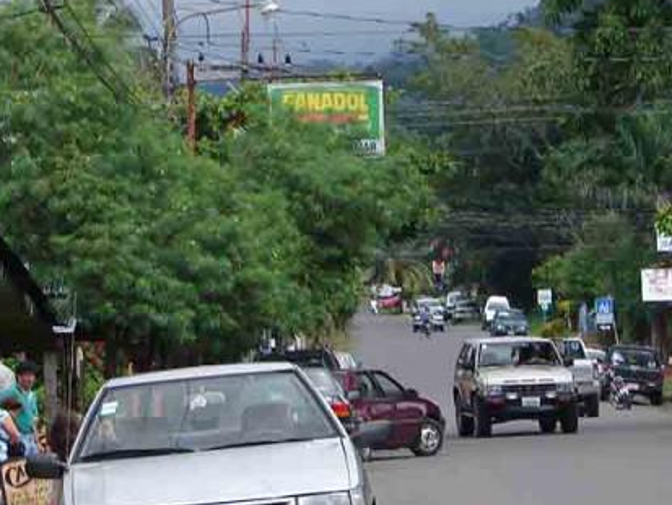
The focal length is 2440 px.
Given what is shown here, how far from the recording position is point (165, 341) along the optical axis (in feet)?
137

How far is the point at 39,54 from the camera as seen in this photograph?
128 feet

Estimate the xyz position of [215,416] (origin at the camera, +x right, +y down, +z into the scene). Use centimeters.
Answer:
(-73, 100, 1484)

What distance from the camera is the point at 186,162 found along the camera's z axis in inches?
1555

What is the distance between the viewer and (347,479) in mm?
13809

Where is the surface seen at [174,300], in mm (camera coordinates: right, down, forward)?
(-2558, 763, 38731)

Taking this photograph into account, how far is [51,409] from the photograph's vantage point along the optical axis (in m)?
42.9

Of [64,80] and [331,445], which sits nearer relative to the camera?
[331,445]

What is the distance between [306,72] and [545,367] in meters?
22.5

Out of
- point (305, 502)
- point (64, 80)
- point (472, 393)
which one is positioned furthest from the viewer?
point (472, 393)

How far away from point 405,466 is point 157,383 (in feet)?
71.8

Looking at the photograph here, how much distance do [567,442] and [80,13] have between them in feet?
37.2

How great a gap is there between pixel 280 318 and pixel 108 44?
6253 mm

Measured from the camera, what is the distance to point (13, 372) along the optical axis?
25.1 meters

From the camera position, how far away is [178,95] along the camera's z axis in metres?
53.8

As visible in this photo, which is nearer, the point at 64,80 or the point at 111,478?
the point at 111,478

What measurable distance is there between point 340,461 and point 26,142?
81.9 ft

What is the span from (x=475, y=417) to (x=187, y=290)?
10.3 m

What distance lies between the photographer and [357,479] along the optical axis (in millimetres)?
13825

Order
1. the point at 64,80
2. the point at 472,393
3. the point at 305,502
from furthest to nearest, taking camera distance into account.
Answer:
the point at 472,393
the point at 64,80
the point at 305,502

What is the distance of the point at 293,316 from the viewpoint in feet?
151

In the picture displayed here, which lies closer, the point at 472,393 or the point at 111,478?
the point at 111,478

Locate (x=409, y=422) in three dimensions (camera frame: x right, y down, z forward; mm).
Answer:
(1197, 2780, 39856)
